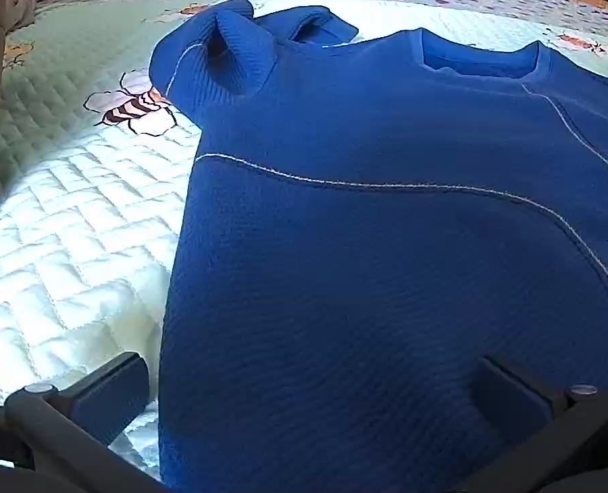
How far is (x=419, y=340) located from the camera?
16.1 cm

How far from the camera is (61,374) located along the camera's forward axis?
0.146 metres

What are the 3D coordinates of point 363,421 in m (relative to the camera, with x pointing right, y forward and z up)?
(0.017, 0.137, -0.050)

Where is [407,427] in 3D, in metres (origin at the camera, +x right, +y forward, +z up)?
(0.029, 0.136, -0.052)

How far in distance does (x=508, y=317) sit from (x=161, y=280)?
12.8 centimetres

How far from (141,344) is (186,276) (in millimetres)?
32

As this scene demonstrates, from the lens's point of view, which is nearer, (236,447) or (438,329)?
(236,447)

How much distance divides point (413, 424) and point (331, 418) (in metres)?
0.024

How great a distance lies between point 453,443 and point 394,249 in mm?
85

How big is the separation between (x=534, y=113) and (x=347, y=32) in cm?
23.2

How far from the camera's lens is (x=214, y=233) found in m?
0.199

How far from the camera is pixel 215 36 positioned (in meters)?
0.358

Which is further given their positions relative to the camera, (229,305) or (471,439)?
(229,305)

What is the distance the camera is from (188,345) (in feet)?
0.513

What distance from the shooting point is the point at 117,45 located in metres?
0.494

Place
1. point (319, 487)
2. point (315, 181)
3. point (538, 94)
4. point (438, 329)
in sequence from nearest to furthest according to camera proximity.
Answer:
point (319, 487), point (438, 329), point (315, 181), point (538, 94)

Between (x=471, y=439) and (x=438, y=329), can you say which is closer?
(x=471, y=439)

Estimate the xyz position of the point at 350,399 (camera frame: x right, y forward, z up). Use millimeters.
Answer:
(13, 143, -45)

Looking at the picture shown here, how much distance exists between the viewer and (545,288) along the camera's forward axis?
17.9 centimetres

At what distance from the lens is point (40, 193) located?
233 mm

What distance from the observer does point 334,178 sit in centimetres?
23.9

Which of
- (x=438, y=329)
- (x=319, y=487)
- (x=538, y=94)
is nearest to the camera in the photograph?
(x=319, y=487)

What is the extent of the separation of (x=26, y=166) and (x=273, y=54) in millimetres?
189
